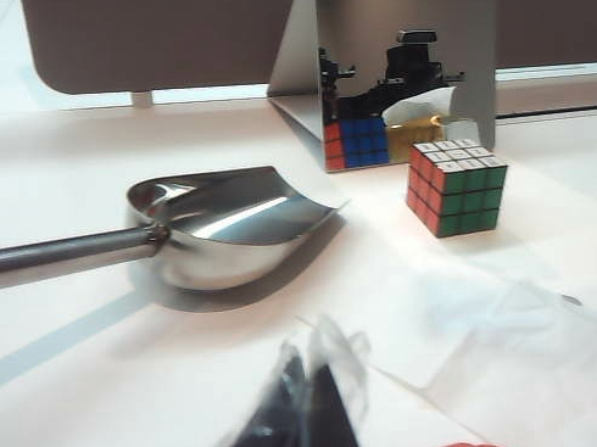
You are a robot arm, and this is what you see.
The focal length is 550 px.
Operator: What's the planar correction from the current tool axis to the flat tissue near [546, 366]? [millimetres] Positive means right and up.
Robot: 115, -181
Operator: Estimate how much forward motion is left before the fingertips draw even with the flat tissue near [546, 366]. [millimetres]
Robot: 160
